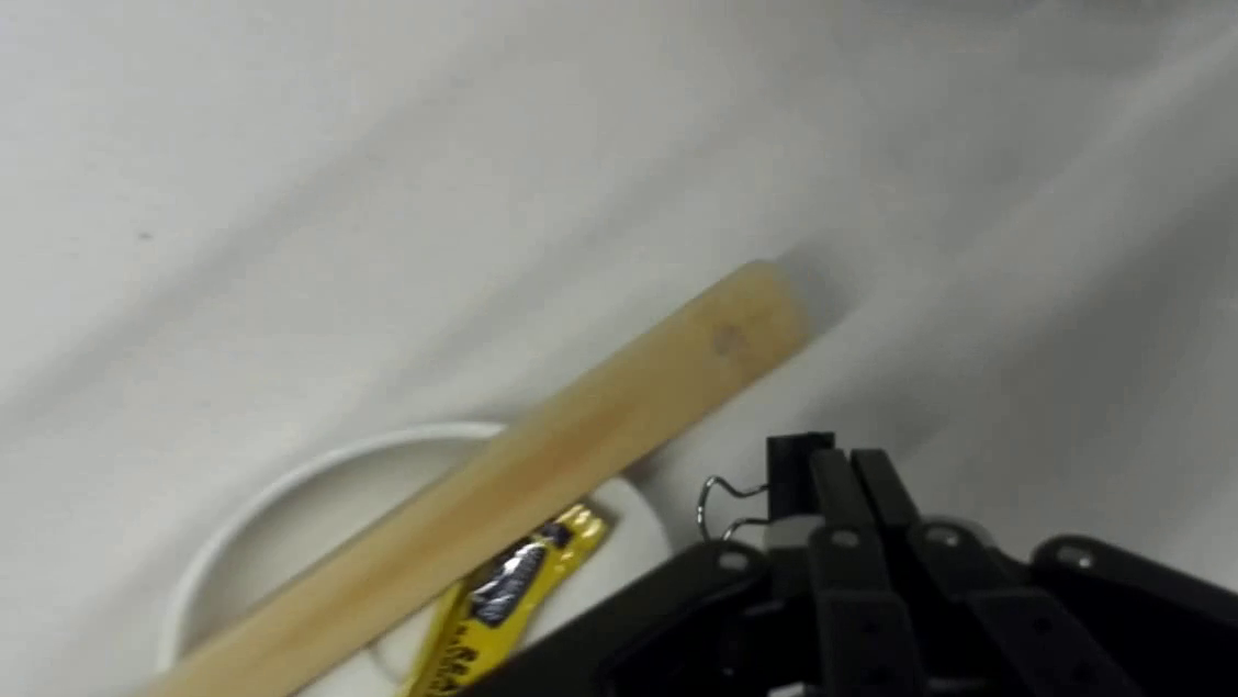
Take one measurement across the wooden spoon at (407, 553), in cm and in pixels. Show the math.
Real size ≈ 2.1 cm
Edges: (383, 518), (436, 595)
Apparent size = √((436 − 383)² + (595 − 518)²) = 93 px
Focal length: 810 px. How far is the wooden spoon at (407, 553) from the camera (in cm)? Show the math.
Depth = focal length × real size / apparent size = 810 × 2.1 / 93 = 18.3 cm
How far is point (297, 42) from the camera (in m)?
0.163
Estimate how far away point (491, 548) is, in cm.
17.9
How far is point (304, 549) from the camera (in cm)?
18.6
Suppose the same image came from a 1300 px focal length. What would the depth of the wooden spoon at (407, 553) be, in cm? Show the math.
Depth = focal length × real size / apparent size = 1300 × 2.1 / 93 = 29.4 cm
